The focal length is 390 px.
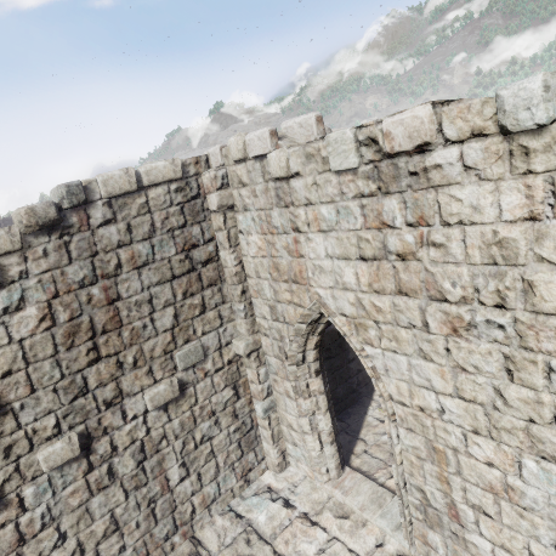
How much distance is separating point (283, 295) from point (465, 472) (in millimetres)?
3563

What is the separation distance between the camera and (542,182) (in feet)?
11.0

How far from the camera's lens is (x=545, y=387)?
3913 mm

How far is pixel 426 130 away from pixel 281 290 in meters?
3.67

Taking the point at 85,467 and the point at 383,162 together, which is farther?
the point at 85,467

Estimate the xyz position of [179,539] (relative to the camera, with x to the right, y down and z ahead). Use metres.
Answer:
(-1.89, 4.95, 7.52)

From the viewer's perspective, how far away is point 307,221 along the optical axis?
5694 millimetres

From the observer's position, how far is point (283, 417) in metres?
8.22

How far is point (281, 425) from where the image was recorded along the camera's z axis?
8.44 m

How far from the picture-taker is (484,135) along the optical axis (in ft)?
11.6

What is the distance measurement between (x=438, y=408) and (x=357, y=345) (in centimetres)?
129

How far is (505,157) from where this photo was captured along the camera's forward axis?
349 centimetres

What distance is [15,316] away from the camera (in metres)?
5.55

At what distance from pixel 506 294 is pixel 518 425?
5.00ft

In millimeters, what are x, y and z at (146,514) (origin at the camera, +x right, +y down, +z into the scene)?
(-2375, 4222, 7072)

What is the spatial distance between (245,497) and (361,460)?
254cm

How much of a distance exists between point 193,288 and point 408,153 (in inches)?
178

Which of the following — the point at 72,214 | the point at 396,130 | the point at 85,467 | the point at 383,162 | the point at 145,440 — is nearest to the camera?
the point at 396,130

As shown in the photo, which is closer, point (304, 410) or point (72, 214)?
point (72, 214)

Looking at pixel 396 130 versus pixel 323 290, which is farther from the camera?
pixel 323 290

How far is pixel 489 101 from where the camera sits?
11.2ft

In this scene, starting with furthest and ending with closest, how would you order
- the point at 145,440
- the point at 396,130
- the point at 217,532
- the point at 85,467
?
the point at 217,532, the point at 145,440, the point at 85,467, the point at 396,130

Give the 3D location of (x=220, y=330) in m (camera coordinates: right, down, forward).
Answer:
(-1.15, 1.03, 7.67)
